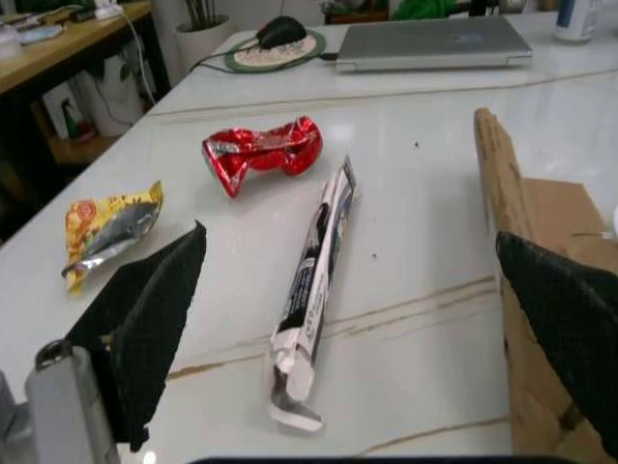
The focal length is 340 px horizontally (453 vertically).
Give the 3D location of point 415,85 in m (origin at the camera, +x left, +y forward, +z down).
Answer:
(-0.162, 0.503, -0.167)

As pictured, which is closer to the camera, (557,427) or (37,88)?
(557,427)

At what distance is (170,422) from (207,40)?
7.292ft

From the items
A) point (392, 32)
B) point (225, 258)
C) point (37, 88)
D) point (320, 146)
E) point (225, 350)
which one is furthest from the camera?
point (37, 88)

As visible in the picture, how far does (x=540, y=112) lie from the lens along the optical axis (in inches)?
16.28

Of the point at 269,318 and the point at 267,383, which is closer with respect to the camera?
the point at 267,383

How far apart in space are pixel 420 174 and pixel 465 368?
18.1 centimetres

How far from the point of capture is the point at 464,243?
28.7 centimetres

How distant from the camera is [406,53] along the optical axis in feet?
1.78

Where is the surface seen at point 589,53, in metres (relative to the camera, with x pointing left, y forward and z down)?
(-0.440, 0.510, -0.210)

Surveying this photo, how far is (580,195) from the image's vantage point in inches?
10.60

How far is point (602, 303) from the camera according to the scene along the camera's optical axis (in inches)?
3.00

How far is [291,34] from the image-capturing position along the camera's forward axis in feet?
2.35

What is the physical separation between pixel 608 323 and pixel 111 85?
2.77m

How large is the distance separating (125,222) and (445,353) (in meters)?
0.28

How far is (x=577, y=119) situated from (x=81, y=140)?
2.96m

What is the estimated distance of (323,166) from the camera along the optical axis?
0.39 meters

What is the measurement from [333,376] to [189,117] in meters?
0.41

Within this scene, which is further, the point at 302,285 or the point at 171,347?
the point at 302,285

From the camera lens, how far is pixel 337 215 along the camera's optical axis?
0.955 feet

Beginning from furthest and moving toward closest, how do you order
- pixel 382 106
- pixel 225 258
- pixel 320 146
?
pixel 382 106 > pixel 320 146 > pixel 225 258

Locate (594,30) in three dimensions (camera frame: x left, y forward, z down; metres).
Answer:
(-0.498, 0.568, -0.263)

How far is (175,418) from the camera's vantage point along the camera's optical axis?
0.22 meters
